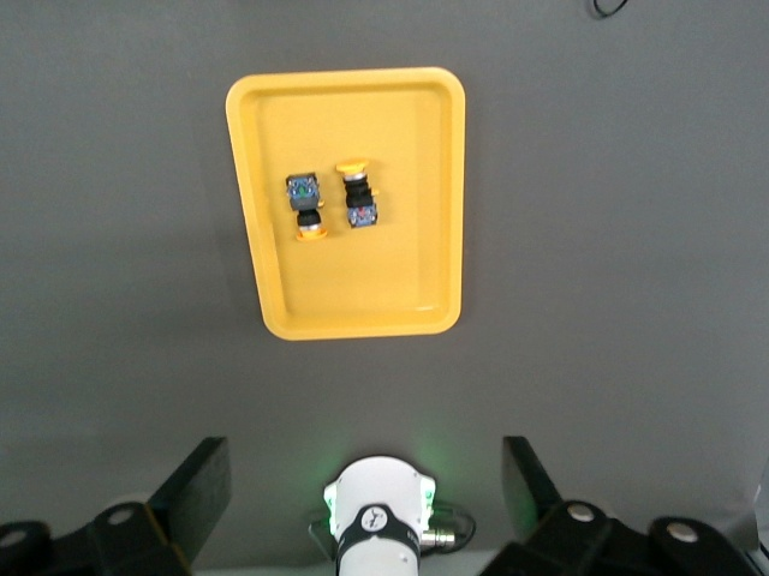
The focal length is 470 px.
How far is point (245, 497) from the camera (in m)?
0.81
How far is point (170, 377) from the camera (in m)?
0.70
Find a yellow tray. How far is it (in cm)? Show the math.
Pixel: (409, 276)
Opposite edges: (344, 71), (355, 338)
Size in pixels = sqrt((355 - 344)^2 + (338 - 71)^2) = 267 px
Real size: about 33.5 cm
Depth = focal length * real size / size in pixels = 470 * 33.5 / 267 = 59.0 cm
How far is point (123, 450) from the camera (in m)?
0.76
